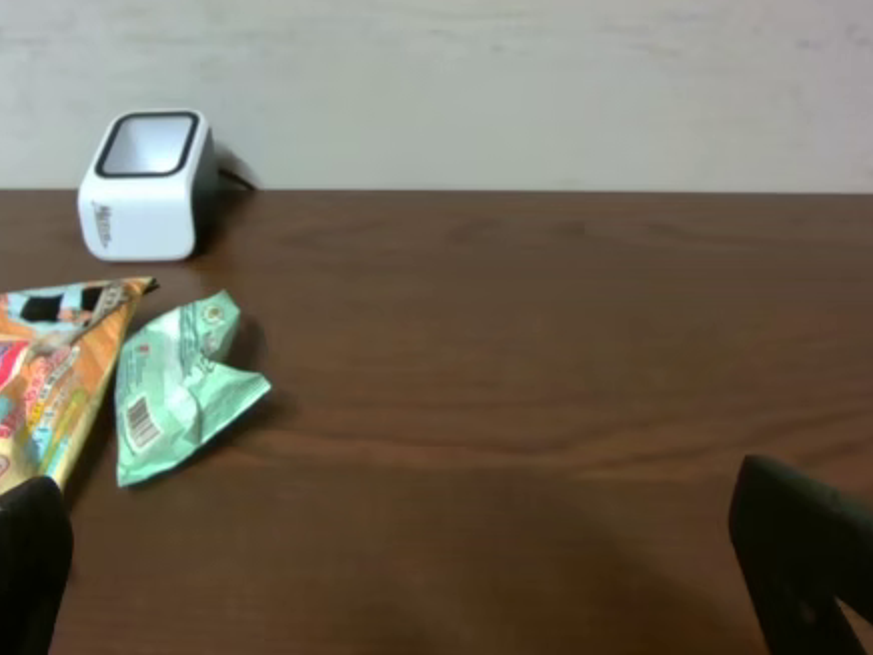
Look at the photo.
Q1. Is the straight-line separation between the green packet and the gripper's fingertips at most 10 cm?
A1. nope

Q2. gripper left or right of the barcode?
A2. right

